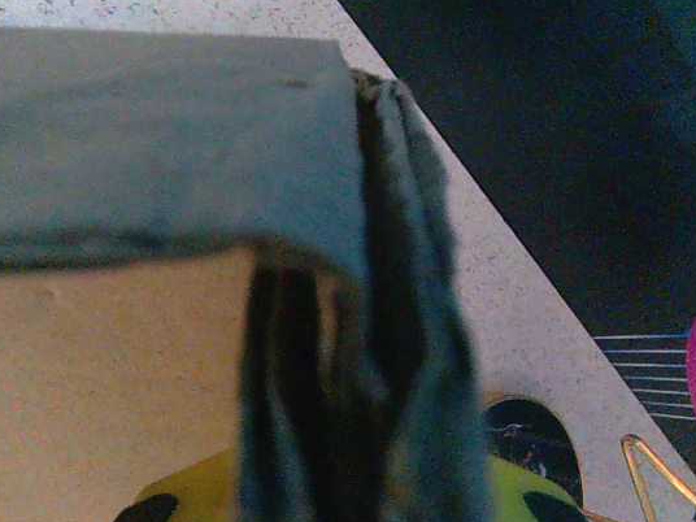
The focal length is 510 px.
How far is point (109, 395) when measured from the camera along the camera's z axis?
0.764 feet

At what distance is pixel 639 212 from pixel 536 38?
13.8cm

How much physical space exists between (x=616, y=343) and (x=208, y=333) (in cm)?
36.4

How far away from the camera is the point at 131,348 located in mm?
237

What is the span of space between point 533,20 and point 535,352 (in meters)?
0.252

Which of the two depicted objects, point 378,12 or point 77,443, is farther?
point 378,12

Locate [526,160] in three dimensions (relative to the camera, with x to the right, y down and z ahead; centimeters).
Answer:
(12.8, -7.2, 36.3)

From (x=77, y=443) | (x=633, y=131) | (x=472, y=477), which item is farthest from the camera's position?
(x=633, y=131)

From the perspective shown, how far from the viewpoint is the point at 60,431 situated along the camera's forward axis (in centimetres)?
22.3

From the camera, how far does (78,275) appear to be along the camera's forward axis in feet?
0.736

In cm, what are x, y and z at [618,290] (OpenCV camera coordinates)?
(21.4, 2.3, 40.4)

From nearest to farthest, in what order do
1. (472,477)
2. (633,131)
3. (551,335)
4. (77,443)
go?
(472,477), (77,443), (633,131), (551,335)

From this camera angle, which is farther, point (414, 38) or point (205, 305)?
point (414, 38)

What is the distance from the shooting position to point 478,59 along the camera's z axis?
32.8 centimetres

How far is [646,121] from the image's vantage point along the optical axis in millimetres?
297

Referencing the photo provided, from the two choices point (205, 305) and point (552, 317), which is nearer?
point (205, 305)

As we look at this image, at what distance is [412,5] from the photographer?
12.83 inches

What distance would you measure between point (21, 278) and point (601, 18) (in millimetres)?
314

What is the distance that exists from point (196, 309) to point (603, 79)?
0.857 feet

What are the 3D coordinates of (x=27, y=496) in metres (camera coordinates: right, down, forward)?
(-0.137, 0.101, 0.216)

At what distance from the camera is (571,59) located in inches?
11.59

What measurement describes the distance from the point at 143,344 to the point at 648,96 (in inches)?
11.88

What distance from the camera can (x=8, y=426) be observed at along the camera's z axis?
213 millimetres
